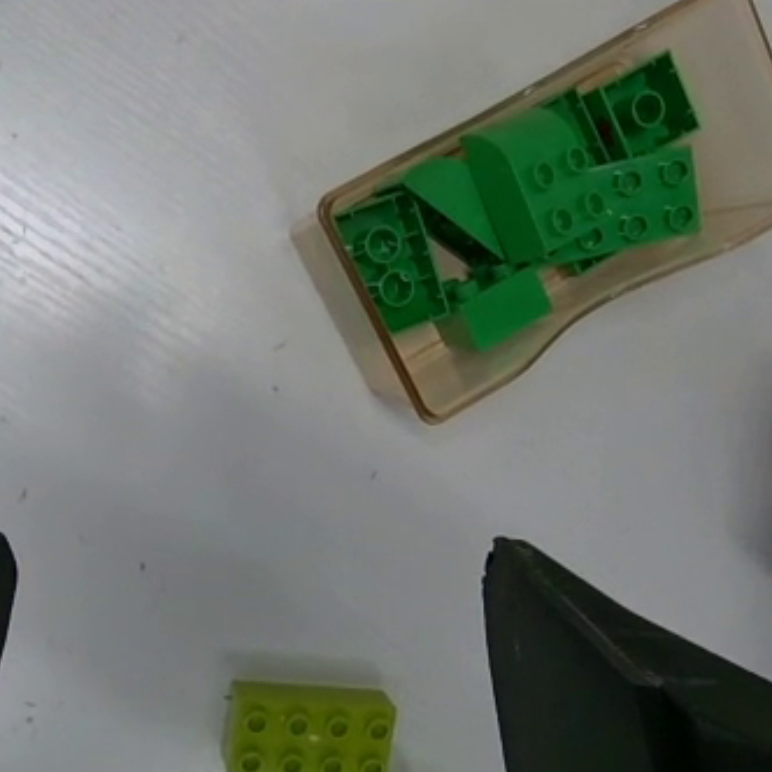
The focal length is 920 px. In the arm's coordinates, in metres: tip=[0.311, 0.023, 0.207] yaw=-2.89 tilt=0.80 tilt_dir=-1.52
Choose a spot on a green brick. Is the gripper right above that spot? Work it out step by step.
Green brick: at (324, 733)
Spot straight below the gripper: (150, 449)
Error right in the picture ≈ 0.063 m
Error up in the picture ≈ -0.107 m
Picture right, in the arm's axes = (cos(yaw), sin(yaw)) = (cos(-2.89), sin(-2.89)) = (-0.969, -0.249)
Picture up, in the arm's axes = (-sin(yaw), cos(yaw)) = (0.249, -0.969)
Move = error right * picture right + error up * picture up = 0.063 * (-0.969, -0.249) + (-0.107) * (0.249, -0.969) = (-0.088, 0.088) m
New position = tip + move = (0.311, 0.023) + (-0.088, 0.088) = (0.223, 0.111) m
Length of the move = sqrt((-0.088)^2 + 0.088^2) = 0.124 m
Lined up (within 0.02 m)? 0.124 >= 0.02, so no
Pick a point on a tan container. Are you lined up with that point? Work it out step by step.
Tan container: at (759, 170)
Spot straight below the gripper: (150, 449)
Error right in the picture ≈ 0.241 m
Error up in the picture ≈ 0.110 m
Picture right, in the arm's axes = (cos(yaw), sin(yaw)) = (cos(-2.89), sin(-2.89)) = (-0.969, -0.249)
Picture up, in the arm's axes = (-sin(yaw), cos(yaw)) = (0.249, -0.969)
Move = error right * picture right + error up * picture up = 0.241 * (-0.969, -0.249) + 0.110 * (0.249, -0.969) = (-0.206, -0.167) m
New position = tip + move = (0.311, 0.023) + (-0.206, -0.167) = (0.105, -0.144) m
Length of the move = sqrt((-0.206)^2 + (-0.167)^2) = 0.265 m
Lined up (within 0.02 m)? 0.265 >= 0.02, so no
